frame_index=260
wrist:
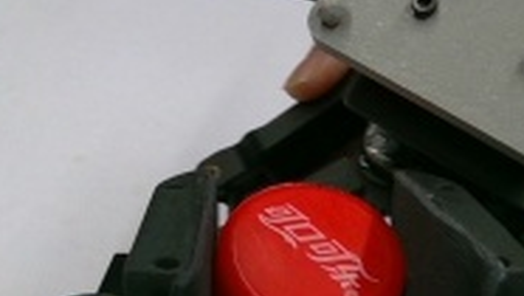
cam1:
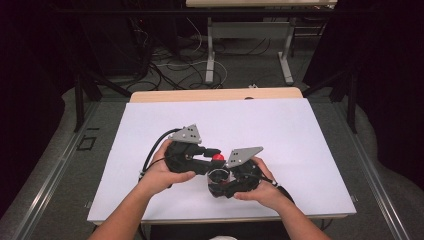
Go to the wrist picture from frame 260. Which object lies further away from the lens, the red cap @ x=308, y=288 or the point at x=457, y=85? point at x=457, y=85
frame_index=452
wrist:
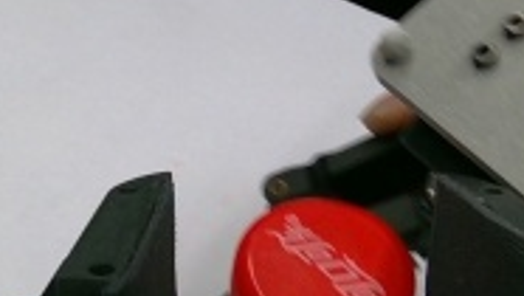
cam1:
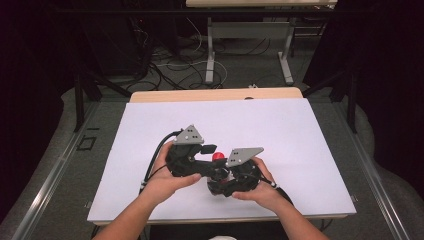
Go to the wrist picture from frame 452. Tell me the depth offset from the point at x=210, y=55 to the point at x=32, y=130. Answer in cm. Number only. -7.6
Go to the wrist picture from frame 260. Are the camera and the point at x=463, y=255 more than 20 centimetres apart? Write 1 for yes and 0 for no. 0
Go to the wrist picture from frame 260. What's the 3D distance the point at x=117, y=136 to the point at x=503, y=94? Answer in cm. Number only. 31.1
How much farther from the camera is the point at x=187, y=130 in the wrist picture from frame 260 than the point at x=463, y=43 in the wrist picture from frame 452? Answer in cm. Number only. 28.3
